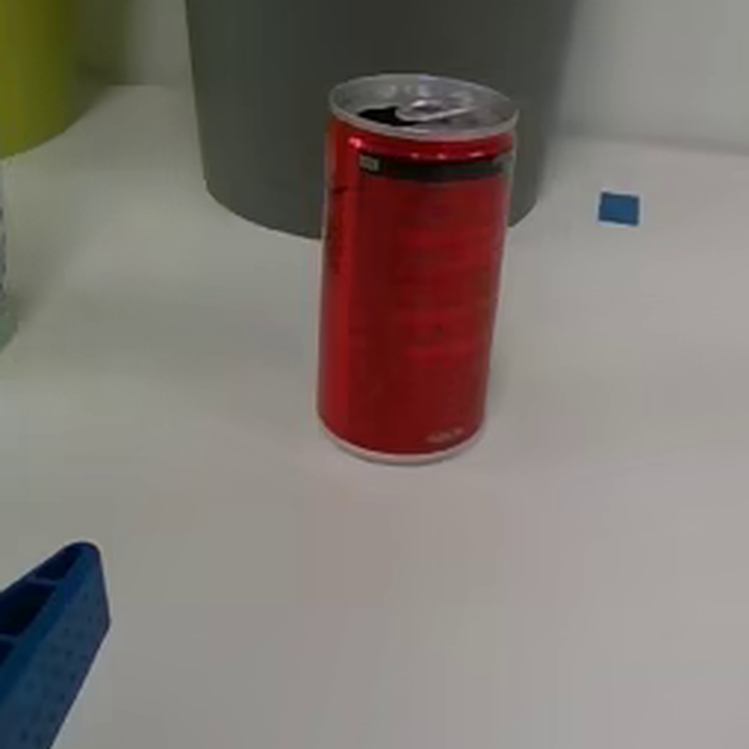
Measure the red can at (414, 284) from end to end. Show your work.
Real size ≈ 11.1 cm
Opposite edges: (406, 459), (424, 79)
Apparent size = √((424 - 406)² + (459 - 79)²) = 380 px
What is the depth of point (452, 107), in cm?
32.5
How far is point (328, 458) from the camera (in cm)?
34.5
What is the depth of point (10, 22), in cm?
50.7
